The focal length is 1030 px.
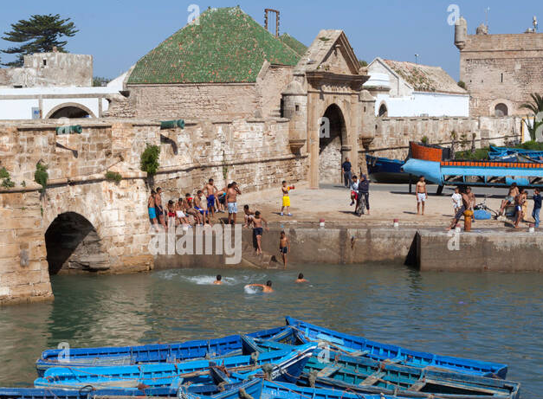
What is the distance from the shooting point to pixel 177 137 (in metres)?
33.7

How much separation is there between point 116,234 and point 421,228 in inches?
372

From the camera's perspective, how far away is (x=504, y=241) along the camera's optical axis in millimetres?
30566

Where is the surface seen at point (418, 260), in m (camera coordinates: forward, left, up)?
(31.06, -4.37, -1.84)

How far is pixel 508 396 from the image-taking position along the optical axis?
16.4 m

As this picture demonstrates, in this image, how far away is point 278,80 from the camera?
4243cm

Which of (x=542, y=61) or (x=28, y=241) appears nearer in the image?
(x=28, y=241)

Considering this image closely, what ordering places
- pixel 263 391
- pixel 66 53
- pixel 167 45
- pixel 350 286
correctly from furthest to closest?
1. pixel 66 53
2. pixel 167 45
3. pixel 350 286
4. pixel 263 391

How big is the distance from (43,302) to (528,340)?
38.1 ft

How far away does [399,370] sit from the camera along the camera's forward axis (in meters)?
17.7

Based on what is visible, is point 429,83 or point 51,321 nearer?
point 51,321

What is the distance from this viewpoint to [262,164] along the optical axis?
39.2 metres

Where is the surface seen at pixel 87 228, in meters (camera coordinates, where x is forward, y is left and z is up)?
(29.71, 5.36, -0.82)

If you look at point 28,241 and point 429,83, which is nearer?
point 28,241

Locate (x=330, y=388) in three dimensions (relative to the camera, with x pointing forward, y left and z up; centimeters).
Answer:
(1707, -98, -314)

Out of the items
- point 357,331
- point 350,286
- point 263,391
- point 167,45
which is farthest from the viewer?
point 167,45

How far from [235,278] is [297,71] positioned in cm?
1375

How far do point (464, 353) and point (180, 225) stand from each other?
12.7 metres

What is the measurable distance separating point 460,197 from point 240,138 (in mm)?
8732

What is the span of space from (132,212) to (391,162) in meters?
17.2

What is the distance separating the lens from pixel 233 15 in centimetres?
4575

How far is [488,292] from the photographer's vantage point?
27863 millimetres

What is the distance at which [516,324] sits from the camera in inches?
939
